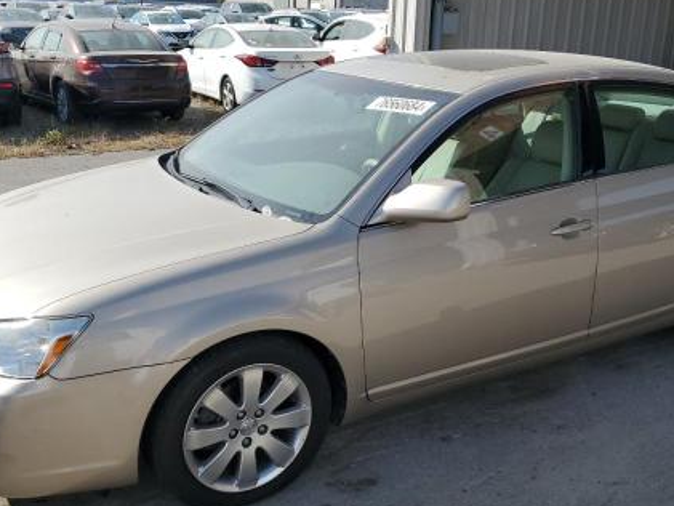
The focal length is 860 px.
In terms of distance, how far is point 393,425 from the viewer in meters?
3.85

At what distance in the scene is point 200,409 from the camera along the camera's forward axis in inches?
120

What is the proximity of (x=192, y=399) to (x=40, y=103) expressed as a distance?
469 inches

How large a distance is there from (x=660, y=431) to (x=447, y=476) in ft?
3.59

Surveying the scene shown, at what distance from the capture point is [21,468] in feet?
9.20

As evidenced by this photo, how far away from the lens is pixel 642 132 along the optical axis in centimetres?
414

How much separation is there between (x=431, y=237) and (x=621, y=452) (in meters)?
1.28

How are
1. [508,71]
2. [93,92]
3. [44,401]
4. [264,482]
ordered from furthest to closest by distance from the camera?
[93,92]
[508,71]
[264,482]
[44,401]

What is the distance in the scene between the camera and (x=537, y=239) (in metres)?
3.62

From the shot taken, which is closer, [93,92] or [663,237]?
[663,237]

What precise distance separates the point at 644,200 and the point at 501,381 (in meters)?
1.12

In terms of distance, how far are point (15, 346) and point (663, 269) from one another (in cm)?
295

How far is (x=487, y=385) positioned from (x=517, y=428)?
17.0 inches

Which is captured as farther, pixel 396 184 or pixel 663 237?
pixel 663 237

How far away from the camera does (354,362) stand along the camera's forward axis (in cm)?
328

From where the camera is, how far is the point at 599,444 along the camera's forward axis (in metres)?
3.70

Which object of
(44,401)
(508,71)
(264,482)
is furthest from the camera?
(508,71)

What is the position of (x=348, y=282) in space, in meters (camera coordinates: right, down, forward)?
(0.04, 0.11, 3.18)

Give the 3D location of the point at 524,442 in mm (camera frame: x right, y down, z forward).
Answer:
(820, 830, 3700)

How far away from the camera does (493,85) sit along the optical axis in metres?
3.69

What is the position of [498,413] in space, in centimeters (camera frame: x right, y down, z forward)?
(75, 75, 395)

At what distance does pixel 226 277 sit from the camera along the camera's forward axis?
3.00 metres

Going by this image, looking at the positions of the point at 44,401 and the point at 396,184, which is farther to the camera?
the point at 396,184
